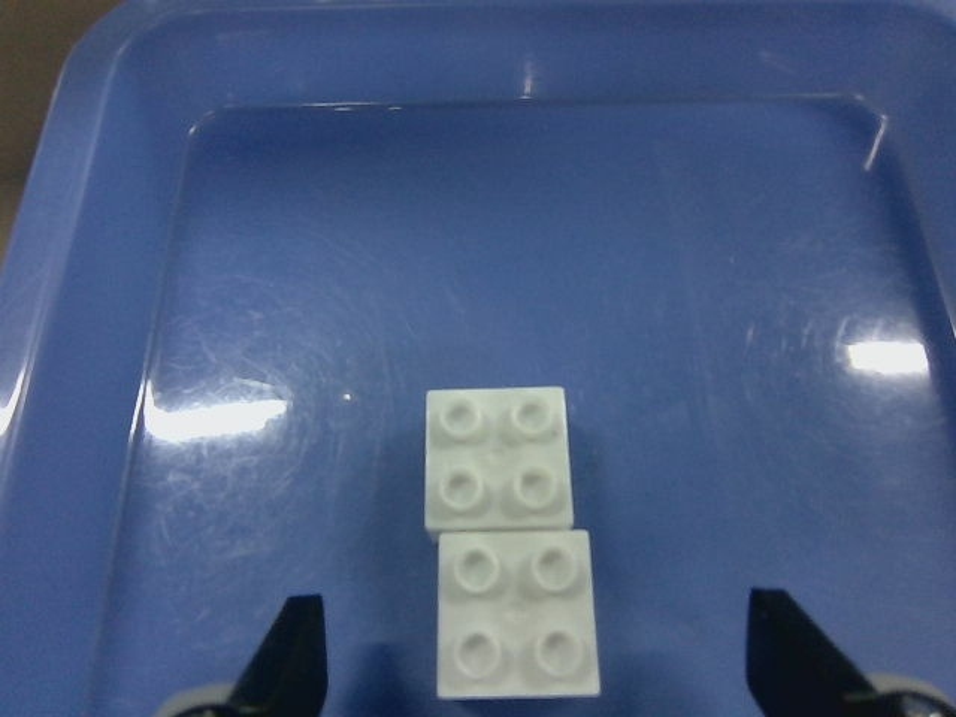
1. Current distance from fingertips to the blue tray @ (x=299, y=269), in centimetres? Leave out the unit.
11.0
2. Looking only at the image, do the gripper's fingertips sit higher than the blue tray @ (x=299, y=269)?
no
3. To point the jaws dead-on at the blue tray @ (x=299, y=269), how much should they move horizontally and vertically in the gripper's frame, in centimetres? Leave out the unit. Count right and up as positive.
[-6.3, 7.8]
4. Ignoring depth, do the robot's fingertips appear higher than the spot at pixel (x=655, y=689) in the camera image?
yes
